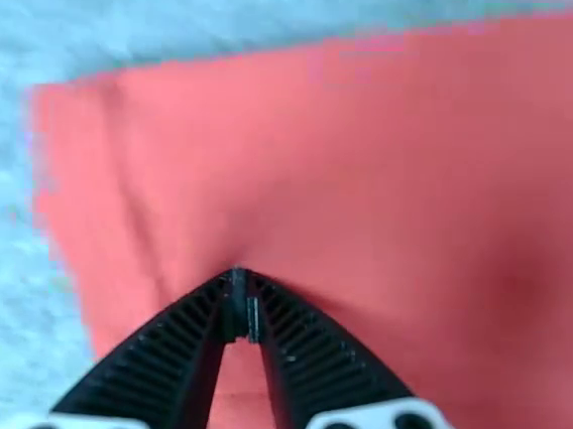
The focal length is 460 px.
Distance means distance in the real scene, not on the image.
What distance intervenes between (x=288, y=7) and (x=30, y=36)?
2.50 inches

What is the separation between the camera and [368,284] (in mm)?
130

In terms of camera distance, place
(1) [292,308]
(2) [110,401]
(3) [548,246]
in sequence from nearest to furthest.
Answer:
(2) [110,401], (1) [292,308], (3) [548,246]

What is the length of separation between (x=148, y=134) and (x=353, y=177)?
55 mm

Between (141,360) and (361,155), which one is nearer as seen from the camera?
(141,360)

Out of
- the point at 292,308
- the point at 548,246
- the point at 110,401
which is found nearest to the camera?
the point at 110,401

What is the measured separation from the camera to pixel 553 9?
11.8 centimetres

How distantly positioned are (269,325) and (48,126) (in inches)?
2.96

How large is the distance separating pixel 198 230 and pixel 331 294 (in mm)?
41

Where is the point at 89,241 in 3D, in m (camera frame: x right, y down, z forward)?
(-0.054, 0.007, 0.123)

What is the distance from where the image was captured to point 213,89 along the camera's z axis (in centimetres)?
11.6

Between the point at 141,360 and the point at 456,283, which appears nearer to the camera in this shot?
the point at 141,360

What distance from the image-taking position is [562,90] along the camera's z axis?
123mm

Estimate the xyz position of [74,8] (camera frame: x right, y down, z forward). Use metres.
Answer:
(-0.051, -0.050, 0.109)

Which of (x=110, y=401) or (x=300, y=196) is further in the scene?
(x=300, y=196)

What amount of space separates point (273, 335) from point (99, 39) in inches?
3.26

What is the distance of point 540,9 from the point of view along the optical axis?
0.118 metres

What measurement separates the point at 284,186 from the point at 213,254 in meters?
0.027

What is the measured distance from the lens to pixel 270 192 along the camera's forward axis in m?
0.123

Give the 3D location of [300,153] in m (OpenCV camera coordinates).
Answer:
(0.004, -0.016, 0.122)

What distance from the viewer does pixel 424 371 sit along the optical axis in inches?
5.42

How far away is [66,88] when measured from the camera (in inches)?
4.44

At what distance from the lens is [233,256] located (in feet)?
0.415
